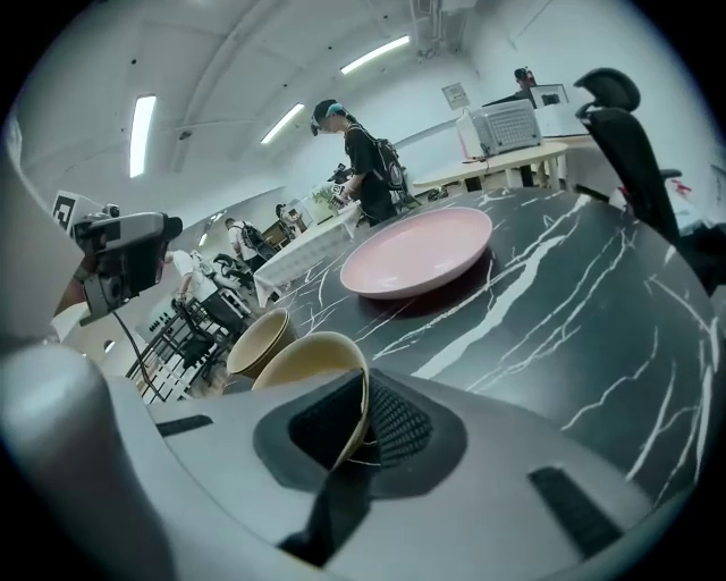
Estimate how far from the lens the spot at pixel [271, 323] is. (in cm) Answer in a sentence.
It's 26.0 centimeters away.
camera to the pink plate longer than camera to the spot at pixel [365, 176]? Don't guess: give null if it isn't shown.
Nope.
